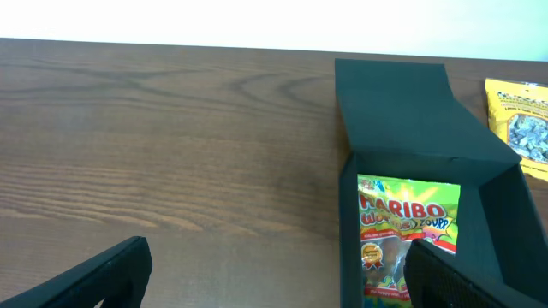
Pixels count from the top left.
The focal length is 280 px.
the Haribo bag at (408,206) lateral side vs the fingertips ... Right.
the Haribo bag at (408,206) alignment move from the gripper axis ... 0.169 meters to the right and 0.144 meters down.
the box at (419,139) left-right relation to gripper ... Right.
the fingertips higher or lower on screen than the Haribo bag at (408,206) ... Lower.
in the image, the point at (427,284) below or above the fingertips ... Below.
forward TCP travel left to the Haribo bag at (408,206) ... 0.219 meters.
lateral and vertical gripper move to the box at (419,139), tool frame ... 0.181 meters to the right and 0.064 meters down.
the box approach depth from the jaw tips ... 0.250 meters.
